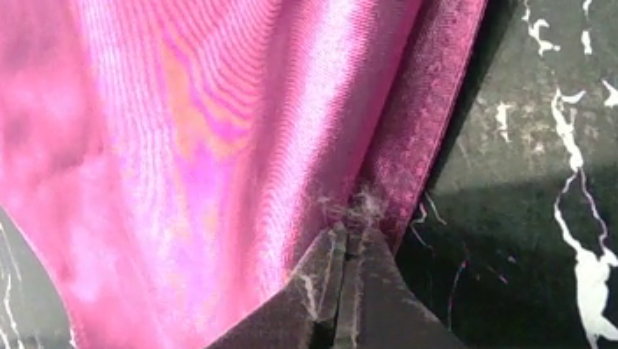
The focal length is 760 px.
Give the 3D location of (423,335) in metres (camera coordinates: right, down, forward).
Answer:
(0.014, 0.019, 0.089)

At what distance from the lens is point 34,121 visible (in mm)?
288

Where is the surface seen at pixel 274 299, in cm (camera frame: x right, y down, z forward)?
(-0.4, 1.7, 10.6)

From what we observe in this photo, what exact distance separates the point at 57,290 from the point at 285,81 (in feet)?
0.751

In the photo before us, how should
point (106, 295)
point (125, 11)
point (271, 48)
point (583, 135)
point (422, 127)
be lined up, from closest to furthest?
point (583, 135) < point (422, 127) < point (271, 48) < point (125, 11) < point (106, 295)

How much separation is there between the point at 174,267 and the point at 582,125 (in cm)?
14.3

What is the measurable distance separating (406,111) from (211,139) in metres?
0.066

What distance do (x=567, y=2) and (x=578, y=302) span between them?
47 millimetres

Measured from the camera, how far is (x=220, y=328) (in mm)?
210

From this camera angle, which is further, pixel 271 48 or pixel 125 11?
pixel 125 11

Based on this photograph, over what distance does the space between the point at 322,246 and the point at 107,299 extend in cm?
16.5

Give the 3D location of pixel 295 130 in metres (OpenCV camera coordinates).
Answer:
(-0.002, -0.009, 0.152)

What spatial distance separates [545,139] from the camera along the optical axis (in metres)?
0.113

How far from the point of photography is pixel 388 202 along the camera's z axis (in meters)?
0.145

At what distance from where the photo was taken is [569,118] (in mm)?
109

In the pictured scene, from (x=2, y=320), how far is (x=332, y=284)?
38.7cm

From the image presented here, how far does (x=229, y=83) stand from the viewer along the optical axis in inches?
6.80

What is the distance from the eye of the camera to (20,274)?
389 mm

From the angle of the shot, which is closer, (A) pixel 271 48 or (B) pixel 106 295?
(A) pixel 271 48

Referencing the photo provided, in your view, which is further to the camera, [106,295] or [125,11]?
[106,295]

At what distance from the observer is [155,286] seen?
0.238m

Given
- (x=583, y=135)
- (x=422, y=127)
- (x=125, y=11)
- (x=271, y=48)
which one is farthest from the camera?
(x=125, y=11)

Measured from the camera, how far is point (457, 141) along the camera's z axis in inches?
5.06
